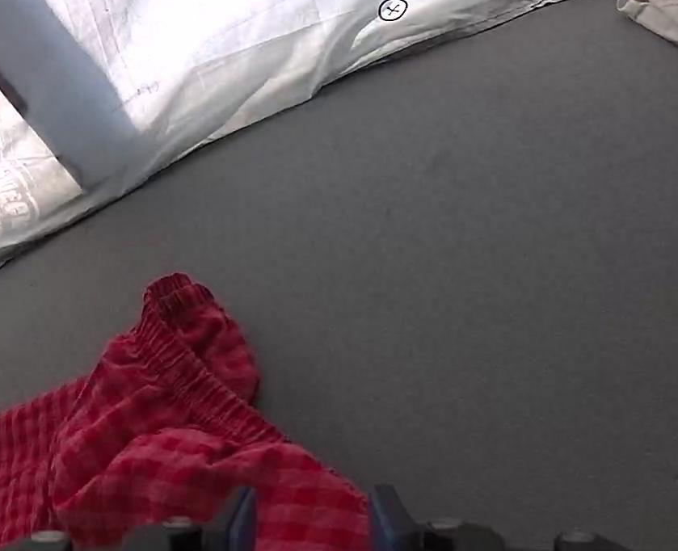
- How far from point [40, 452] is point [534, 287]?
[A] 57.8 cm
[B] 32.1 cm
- [B]
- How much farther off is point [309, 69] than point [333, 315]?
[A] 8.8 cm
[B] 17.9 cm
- [B]
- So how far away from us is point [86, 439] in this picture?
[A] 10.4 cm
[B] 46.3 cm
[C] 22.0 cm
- [C]
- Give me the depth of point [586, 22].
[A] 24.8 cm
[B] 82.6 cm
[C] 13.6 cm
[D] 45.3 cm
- [D]
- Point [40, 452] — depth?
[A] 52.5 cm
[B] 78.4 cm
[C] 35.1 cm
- [C]
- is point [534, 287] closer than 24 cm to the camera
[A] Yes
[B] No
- [B]
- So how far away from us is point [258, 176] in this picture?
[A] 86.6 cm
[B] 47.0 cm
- [B]
